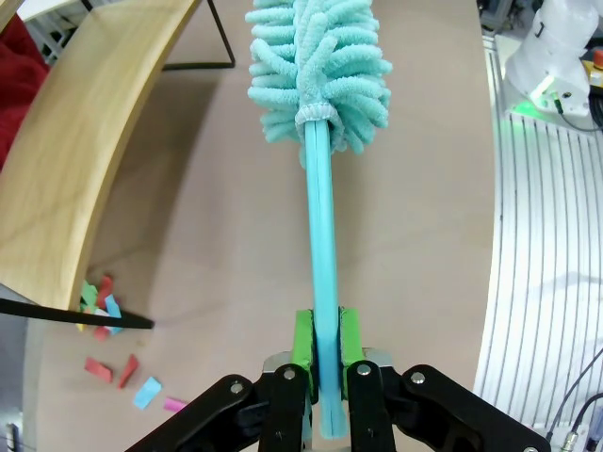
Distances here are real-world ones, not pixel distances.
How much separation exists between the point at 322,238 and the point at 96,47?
40.2 centimetres

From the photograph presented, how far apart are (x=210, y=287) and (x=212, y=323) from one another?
43 millimetres

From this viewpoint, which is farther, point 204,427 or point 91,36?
point 91,36

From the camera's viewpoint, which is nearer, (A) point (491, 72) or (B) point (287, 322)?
(B) point (287, 322)

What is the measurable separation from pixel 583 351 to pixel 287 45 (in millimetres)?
660

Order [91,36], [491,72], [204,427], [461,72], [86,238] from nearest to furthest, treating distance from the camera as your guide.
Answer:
[204,427], [86,238], [91,36], [461,72], [491,72]

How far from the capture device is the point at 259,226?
412mm

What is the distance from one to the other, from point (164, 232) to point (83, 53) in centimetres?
26.6

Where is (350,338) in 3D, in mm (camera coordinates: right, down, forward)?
(17, 39, 122)

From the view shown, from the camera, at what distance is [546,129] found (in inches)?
22.02

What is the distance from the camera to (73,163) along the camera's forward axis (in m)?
0.277

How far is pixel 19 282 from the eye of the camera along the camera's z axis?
25.0cm

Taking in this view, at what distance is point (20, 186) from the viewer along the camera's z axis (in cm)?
28.0

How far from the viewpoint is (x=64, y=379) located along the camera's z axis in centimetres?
38.0

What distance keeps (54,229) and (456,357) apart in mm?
442

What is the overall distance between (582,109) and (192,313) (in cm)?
84.1

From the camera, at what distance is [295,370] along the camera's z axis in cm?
10.2

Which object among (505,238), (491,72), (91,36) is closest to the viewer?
(91,36)

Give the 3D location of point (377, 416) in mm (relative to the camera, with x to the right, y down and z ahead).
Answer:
(19, 48, 78)

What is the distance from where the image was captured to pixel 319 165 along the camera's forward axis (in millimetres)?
133

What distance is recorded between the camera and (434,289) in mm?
372

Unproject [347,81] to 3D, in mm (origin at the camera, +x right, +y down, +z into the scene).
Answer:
(17, -63, 132)

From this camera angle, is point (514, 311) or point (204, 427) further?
point (514, 311)
